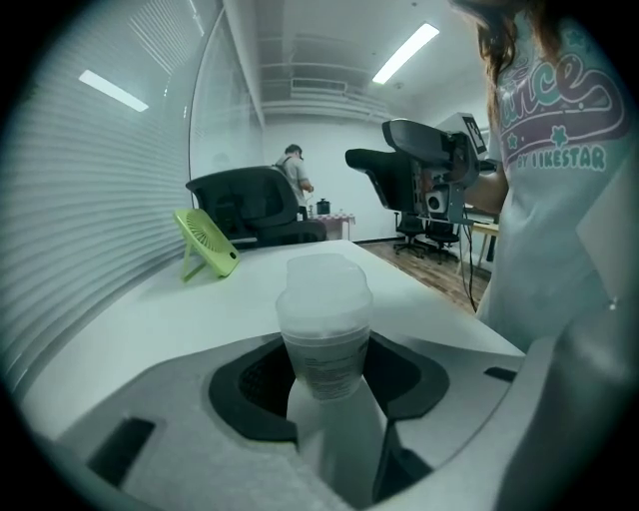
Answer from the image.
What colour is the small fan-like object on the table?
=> Green
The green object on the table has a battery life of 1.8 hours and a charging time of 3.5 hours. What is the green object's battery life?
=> 1.8 hours
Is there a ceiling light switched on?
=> Yes, it's on.
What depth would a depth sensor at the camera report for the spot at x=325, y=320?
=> It's 0.07 m away.
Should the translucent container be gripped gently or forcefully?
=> Gently
